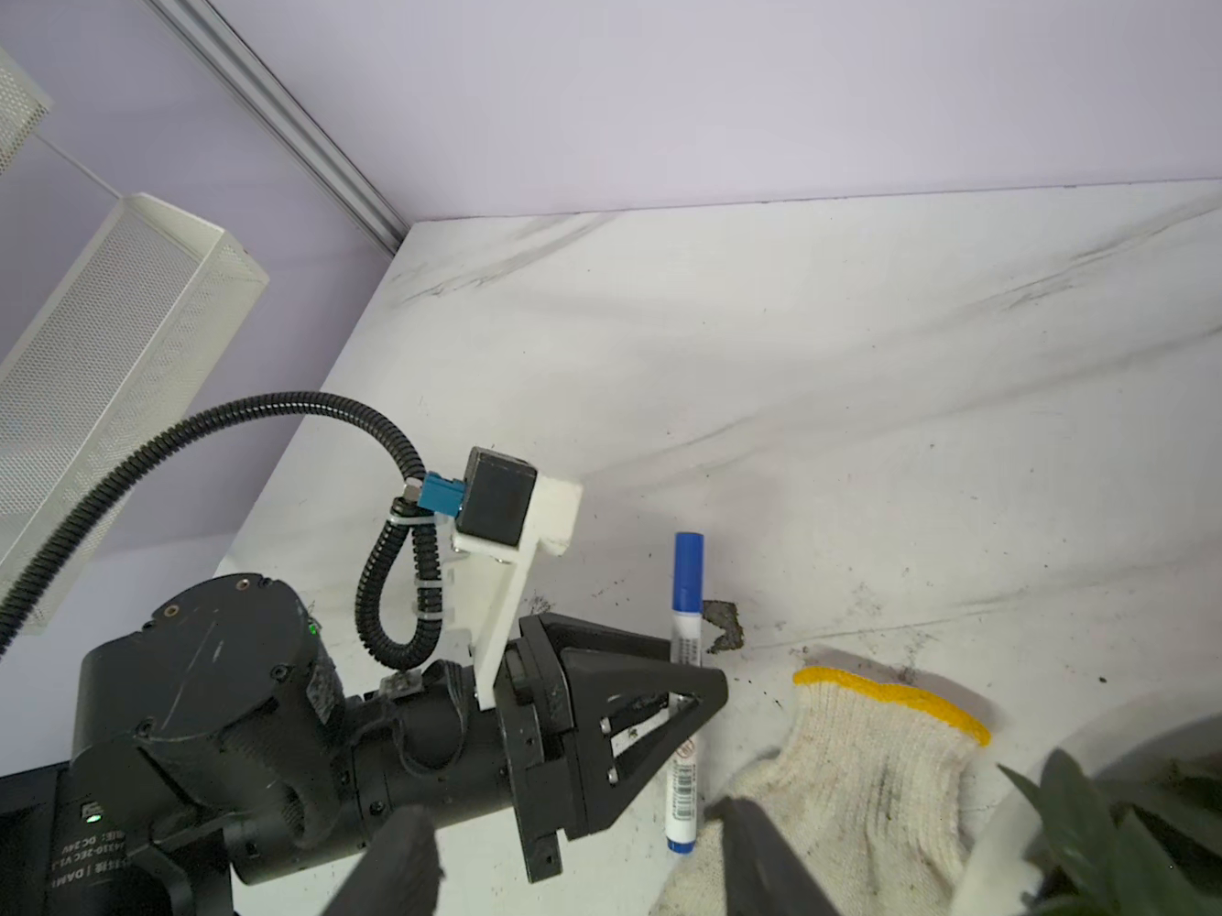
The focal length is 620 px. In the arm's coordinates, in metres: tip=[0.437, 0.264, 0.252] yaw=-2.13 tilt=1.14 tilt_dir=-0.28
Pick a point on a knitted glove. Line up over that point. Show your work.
Knitted glove: at (856, 790)
Going straight down, the gripper lands at: (843, 888)
Gap right in the picture ≈ 0.015 m
Gap up in the picture ≈ 0.032 m
Picture right, in the arm's axes = (cos(yaw), sin(yaw)) = (cos(-2.13), sin(-2.13)) = (-0.531, -0.848)
Picture up, in the arm's axes = (-sin(yaw), cos(yaw)) = (0.848, -0.531)
Move = gap right × picture right + gap up × picture up = 0.015 × (-0.531, -0.848) + 0.032 × (0.848, -0.531) = (0.019, -0.030) m
Target = tip + move = (0.437, 0.264) + (0.019, -0.030) = (0.456, 0.234) m
Distance to move = √(0.019² + (-0.030)²) = 0.036 m
Lined up to begin with (within 0.02 m)? 0.036 ≥ 0.02, so no
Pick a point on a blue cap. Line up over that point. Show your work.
Blue cap: at (685, 584)
Going straight down, the gripper lands at: (843, 888)
Gap right in the picture ≈ -0.034 m
Gap up in the picture ≈ 0.114 m
Picture right, in the arm's axes = (cos(yaw), sin(yaw)) = (cos(-2.13), sin(-2.13)) = (-0.531, -0.848)
Picture up, in the arm's axes = (-sin(yaw), cos(yaw)) = (0.848, -0.531)
Move = gap right × picture right + gap up × picture up = -0.034 × (-0.531, -0.848) + 0.114 × (0.848, -0.531) = (0.115, -0.032) m
Target = tip + move = (0.437, 0.264) + (0.115, -0.032) = (0.552, 0.232) m
Distance to move = √(0.115² + (-0.032)²) = 0.119 m
Lined up to begin with (within 0.02 m)? 0.119 ≥ 0.02, so no
